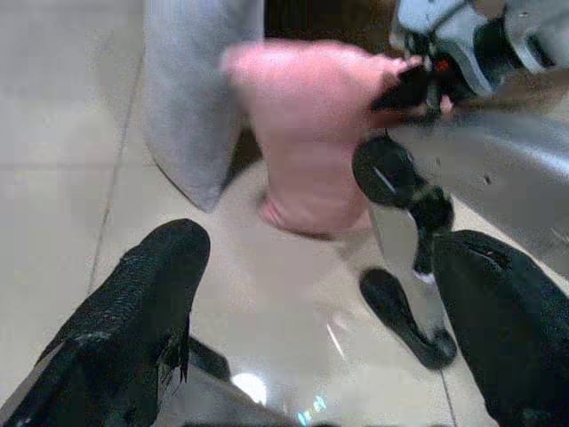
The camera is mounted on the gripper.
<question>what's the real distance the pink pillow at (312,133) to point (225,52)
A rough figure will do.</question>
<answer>16 centimeters</answer>
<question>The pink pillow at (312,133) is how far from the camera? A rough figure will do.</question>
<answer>46 centimeters</answer>
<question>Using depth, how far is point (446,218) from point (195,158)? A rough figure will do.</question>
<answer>41 centimeters</answer>
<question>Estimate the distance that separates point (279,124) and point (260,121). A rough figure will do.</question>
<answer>3 centimeters</answer>
